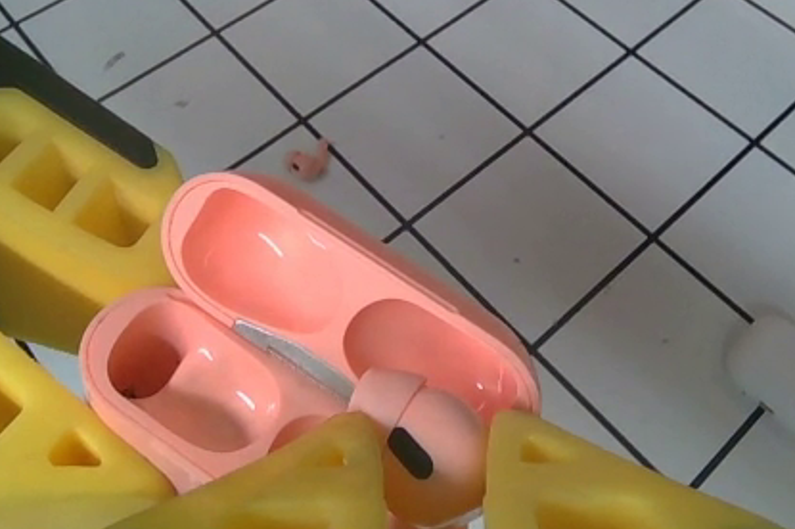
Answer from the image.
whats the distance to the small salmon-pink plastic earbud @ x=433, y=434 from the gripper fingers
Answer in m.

That's about 0.008m.

